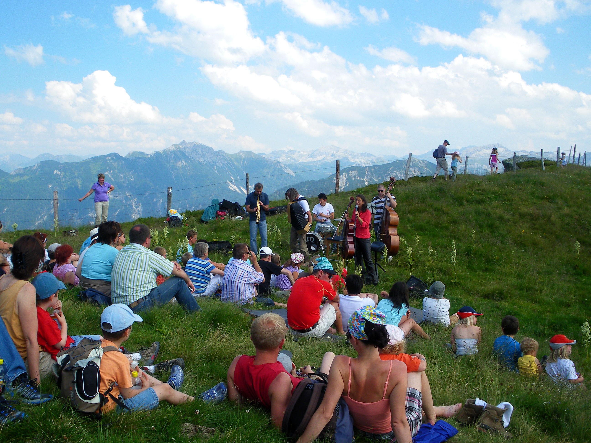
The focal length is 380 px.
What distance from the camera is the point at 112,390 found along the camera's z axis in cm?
265

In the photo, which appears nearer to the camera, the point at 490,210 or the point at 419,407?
the point at 419,407

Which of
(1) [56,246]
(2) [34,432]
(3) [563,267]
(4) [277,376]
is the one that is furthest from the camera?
(3) [563,267]

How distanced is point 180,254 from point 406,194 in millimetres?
8985

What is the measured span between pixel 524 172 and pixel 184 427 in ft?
60.0

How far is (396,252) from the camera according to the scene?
31.8ft

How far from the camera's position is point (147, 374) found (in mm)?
3023

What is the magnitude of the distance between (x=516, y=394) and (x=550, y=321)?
4.64 metres

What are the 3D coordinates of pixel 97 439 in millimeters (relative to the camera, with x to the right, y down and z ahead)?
(-1161, 1276, 2236)

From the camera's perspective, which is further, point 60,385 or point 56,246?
point 56,246

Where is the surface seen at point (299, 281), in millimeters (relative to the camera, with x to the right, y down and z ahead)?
(52, 782, 4969)

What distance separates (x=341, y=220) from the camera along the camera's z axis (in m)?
9.62

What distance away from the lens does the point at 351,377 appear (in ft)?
8.67

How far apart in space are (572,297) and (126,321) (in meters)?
9.36

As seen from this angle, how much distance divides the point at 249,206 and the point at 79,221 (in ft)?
34.3

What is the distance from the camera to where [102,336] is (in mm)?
3686

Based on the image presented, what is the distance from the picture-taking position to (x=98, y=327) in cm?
428

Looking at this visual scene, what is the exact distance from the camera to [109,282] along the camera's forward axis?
17.1 feet

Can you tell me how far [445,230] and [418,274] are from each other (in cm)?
304

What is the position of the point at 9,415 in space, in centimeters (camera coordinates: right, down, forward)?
(-174, 118, 233)

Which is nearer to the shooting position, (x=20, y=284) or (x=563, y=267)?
(x=20, y=284)

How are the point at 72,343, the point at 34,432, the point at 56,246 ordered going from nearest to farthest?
the point at 34,432 < the point at 72,343 < the point at 56,246

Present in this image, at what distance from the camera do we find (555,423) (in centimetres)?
344
